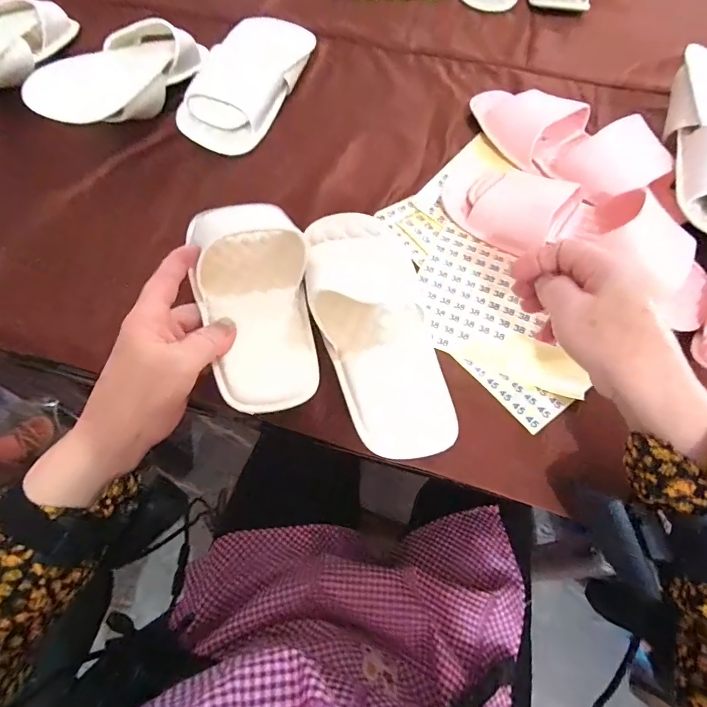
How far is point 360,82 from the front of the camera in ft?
1.90

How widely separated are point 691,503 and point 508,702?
0.33 meters

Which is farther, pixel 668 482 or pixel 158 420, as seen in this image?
pixel 158 420

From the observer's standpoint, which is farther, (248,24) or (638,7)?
(638,7)

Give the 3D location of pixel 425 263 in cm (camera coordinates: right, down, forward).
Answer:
(7.0, -8.7, 39.5)

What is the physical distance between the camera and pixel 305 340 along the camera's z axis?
1.066 feet

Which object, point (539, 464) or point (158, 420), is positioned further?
point (539, 464)

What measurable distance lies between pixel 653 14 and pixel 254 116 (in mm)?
730

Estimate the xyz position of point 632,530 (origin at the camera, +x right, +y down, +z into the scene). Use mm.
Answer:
(172, 109, 248)

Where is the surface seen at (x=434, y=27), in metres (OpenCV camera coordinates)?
(0.130, -0.524, 0.660)

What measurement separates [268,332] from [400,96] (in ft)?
1.41

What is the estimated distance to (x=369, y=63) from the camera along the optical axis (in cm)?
59.9

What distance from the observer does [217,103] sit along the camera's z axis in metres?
0.48

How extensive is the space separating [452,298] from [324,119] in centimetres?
32.3

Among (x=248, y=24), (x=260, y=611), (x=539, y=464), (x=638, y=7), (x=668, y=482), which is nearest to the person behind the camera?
(x=668, y=482)

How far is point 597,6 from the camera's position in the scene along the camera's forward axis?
0.71m

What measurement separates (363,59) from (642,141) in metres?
0.40

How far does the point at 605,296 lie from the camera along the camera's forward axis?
0.23m

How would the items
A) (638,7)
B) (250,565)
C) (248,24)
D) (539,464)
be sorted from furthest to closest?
1. (638,7)
2. (248,24)
3. (250,565)
4. (539,464)

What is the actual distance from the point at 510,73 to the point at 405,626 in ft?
2.34

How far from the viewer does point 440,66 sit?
0.59 metres

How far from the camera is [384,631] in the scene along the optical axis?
39.7cm

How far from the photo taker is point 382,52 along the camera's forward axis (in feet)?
2.02
